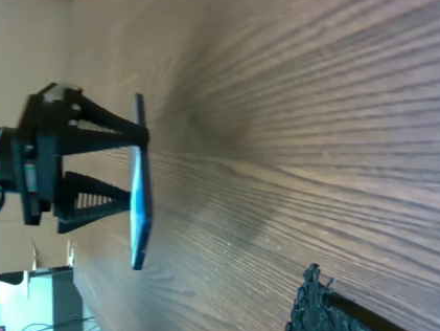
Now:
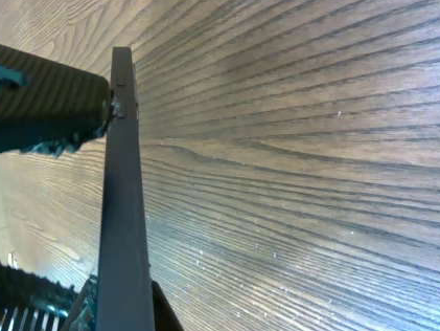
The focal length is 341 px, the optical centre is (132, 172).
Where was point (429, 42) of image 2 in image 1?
[377, 117]
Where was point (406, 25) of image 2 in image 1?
[366, 105]
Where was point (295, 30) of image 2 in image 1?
[306, 95]
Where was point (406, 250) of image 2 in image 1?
[356, 247]
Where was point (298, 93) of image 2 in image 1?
[303, 137]
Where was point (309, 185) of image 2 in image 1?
[304, 200]
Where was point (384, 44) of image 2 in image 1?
[354, 114]
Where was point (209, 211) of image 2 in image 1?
[238, 213]
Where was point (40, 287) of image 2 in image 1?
moved
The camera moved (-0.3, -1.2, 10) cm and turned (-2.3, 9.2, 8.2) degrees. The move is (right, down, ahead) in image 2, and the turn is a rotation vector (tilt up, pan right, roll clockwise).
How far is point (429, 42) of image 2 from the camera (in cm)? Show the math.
Match in image 1: (377, 117)
Lens distortion: small
Corrected for the turn = (377, 117) rotated by (2.3, -9.2, -8.2) degrees = (294, 81)
Parallax in x = 294 − 429 = -135 px
Pixels from centre = 294 − 132 = 162 px
Depth = (focal length × move right − pixels from centre × move ahead) / parallax = (341 × (-0.3) − 162 × 10) / (-135) = (-102.3 − 1620) / (-135) = -1722.3 / (-135) = 12.8 cm
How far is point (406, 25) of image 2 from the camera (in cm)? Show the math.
Match in image 1: (366, 105)
Lens distortion: small
Corrected for the turn = (366, 105) rotated by (2.3, -9.2, -8.2) degrees = (283, 71)
Parallax in x = 283 − 406 = -123 px
Pixels from centre = 283 − 132 = 151 px
Depth = (focal length × move right − pixels from centre × move ahead) / parallax = (341 × (-0.3) − 151 × 10) / (-123) = (-102.3 − 1510) / (-123) = -1612.3 / (-123) = 13.1 cm
